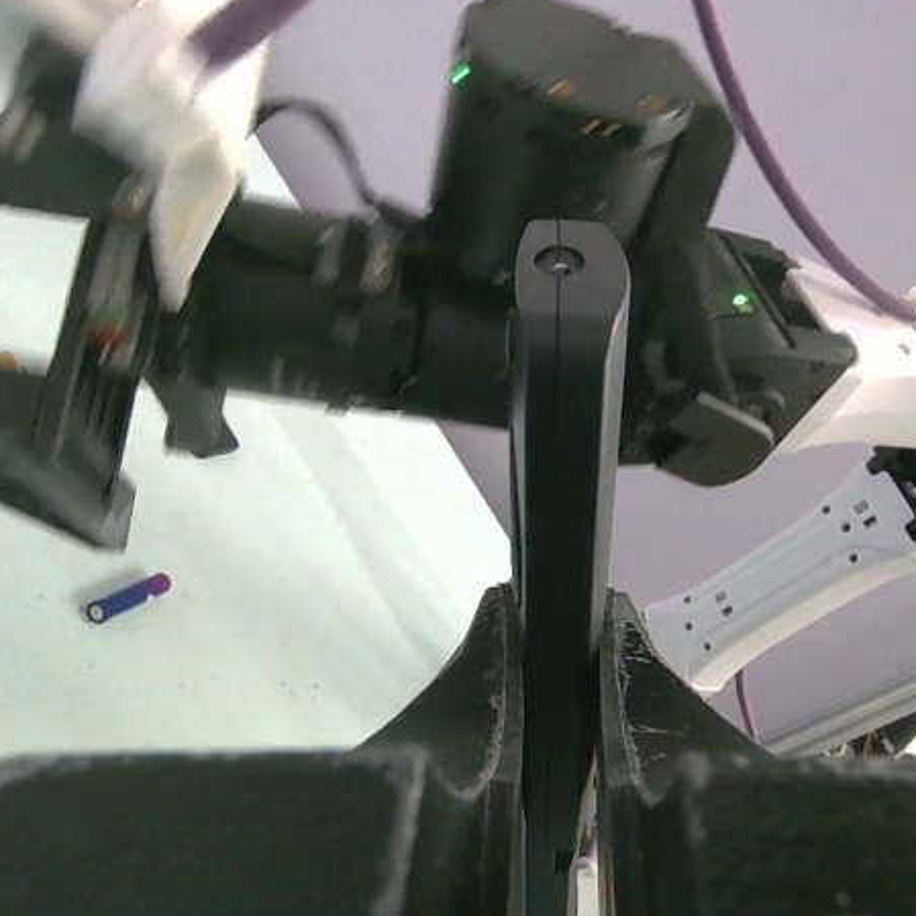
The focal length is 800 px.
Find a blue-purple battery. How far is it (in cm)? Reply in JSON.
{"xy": [131, 596], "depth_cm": 36.0}
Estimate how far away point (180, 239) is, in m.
0.172
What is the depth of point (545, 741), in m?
0.118
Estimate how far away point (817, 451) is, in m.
0.813
